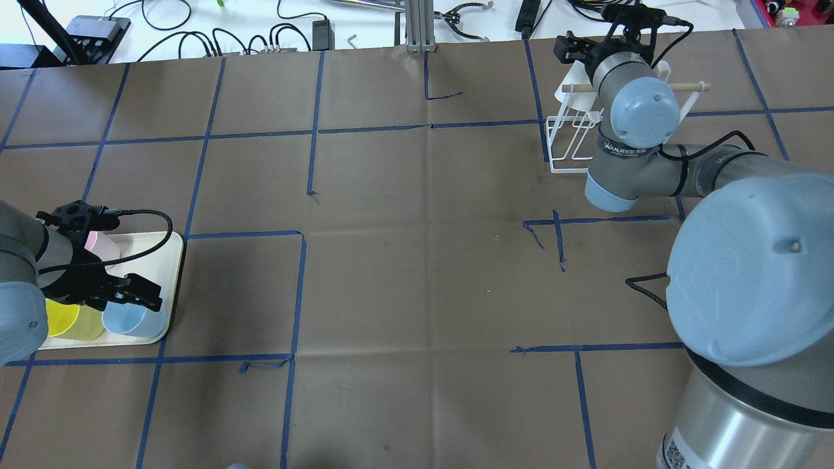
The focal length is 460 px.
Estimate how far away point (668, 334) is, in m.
0.777
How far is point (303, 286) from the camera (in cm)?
84.6
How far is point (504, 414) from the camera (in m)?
0.739
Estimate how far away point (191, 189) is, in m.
0.950
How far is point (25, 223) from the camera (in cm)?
50.4
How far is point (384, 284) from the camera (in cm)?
83.9
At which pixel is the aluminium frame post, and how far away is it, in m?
(419, 14), 0.972 m
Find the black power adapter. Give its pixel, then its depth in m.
(323, 36), 1.200 m
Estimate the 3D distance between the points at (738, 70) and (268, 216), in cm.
105.2
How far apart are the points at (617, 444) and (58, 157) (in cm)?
124.7
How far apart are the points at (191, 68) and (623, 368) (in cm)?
113.9
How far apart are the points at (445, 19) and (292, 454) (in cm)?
107.9
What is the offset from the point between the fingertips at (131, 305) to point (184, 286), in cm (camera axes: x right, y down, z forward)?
0.9, -1.2, 14.5
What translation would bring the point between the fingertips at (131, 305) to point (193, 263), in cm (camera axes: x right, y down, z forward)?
1.9, -5.6, 15.8
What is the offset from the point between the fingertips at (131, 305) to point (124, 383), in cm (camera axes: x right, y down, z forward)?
-6.1, 14.9, 7.5
